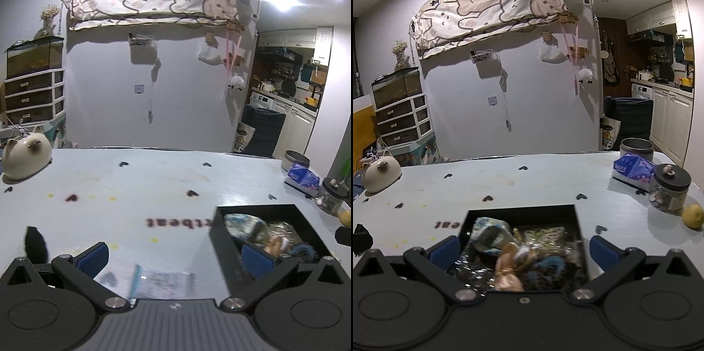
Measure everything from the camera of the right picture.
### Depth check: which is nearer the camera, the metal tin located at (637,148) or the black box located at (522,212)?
The black box.

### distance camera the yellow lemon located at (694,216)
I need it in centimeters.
31.7 cm.

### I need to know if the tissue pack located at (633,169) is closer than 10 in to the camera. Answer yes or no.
No.

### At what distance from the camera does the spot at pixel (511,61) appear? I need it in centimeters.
108.7 cm.

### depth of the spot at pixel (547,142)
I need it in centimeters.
132.8 cm.

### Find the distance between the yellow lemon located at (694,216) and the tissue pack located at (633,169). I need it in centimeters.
20.7 cm.

